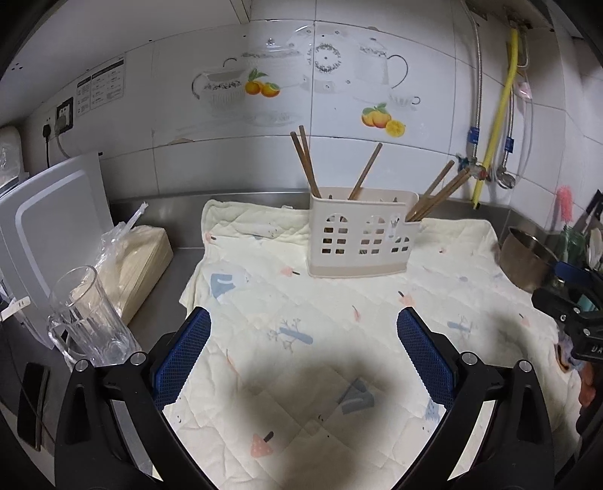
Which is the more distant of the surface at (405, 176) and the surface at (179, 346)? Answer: the surface at (405, 176)
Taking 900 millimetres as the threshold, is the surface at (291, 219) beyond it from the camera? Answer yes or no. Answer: no
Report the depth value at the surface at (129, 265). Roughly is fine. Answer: 309 millimetres
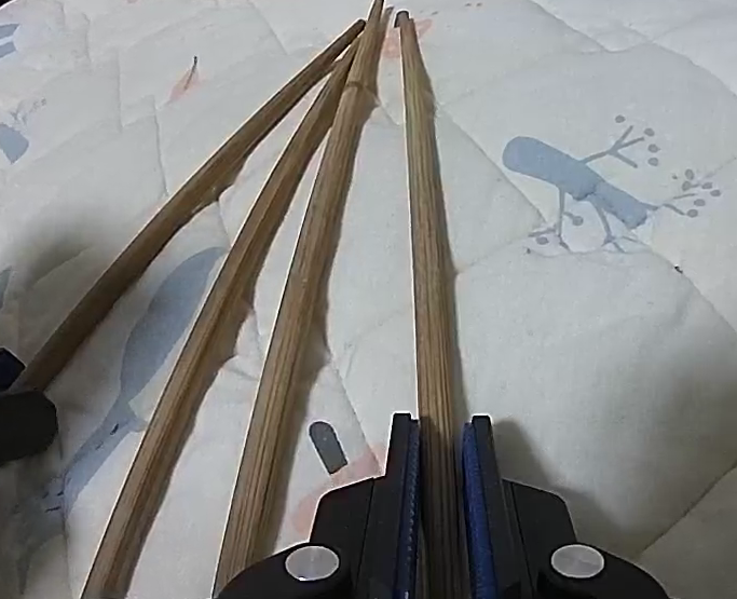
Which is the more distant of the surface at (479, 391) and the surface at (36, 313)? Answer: the surface at (36, 313)
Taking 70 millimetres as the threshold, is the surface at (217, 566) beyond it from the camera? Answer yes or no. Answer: yes
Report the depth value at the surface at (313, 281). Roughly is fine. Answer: 164 millimetres
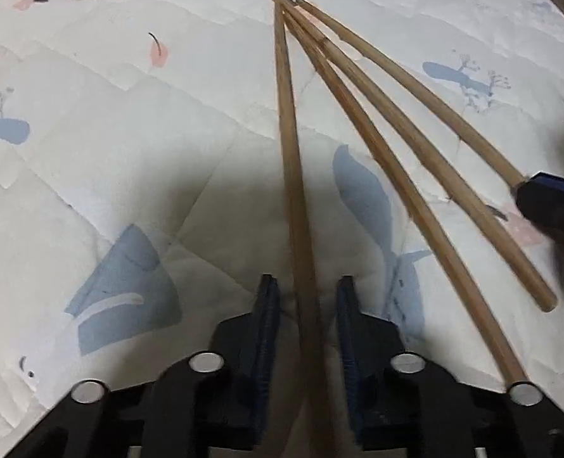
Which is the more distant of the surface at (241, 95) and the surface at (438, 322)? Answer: the surface at (241, 95)
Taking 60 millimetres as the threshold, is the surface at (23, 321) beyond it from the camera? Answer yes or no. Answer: yes
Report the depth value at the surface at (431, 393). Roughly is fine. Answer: 69 millimetres
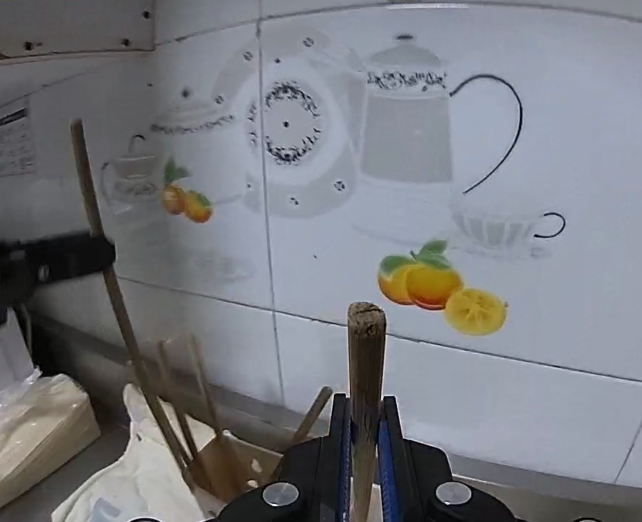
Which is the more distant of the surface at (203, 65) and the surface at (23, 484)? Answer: the surface at (23, 484)
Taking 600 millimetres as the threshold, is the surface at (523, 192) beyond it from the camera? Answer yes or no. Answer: no
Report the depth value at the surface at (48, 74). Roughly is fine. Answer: 372 millimetres
